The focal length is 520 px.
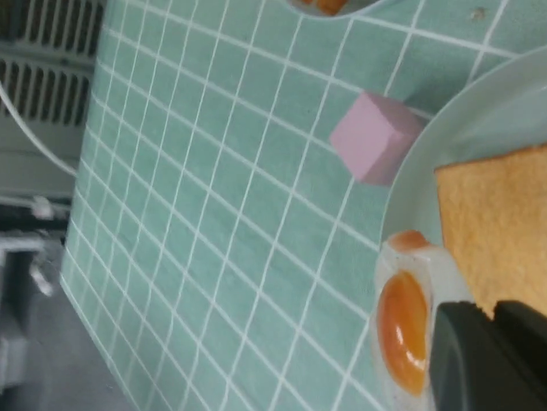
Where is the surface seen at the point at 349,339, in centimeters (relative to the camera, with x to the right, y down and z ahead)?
(5.1, 9.0, 35.0)

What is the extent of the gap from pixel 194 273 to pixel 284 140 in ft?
0.563

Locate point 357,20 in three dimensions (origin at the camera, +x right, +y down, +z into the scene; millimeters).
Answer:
(58, -127, 363)

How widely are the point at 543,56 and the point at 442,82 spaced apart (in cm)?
7.2

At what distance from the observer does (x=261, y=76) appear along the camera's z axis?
1.469 feet

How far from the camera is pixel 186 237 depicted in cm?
52.5

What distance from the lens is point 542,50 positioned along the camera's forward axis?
0.235 m

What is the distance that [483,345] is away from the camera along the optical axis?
9.3cm

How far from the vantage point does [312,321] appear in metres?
0.379

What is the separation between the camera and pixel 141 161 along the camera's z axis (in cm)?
61.6

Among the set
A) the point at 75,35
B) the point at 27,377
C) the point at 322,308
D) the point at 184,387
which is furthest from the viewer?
the point at 27,377

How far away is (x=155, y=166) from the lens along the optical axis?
58.6cm

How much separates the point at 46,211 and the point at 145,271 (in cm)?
25.2

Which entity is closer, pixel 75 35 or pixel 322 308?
pixel 322 308

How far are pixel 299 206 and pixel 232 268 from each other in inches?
3.98

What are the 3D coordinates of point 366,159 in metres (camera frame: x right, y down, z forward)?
(0.052, -0.026, 0.293)

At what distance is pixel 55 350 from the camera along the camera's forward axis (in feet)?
8.053

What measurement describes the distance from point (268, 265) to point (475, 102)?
216mm

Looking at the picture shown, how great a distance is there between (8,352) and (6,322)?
0.176 m

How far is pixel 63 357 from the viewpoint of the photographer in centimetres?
236.0

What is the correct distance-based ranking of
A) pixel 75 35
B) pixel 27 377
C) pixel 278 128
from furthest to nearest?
pixel 27 377
pixel 75 35
pixel 278 128

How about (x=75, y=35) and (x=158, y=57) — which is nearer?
(x=158, y=57)

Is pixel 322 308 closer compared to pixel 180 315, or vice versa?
pixel 322 308
